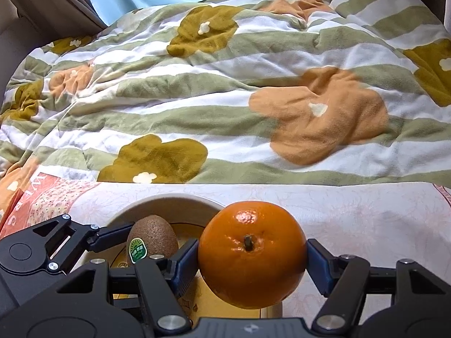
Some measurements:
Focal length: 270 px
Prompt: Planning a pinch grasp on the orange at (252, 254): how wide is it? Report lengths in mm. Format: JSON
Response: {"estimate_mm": 51}

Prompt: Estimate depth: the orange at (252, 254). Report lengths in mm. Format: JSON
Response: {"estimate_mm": 115}

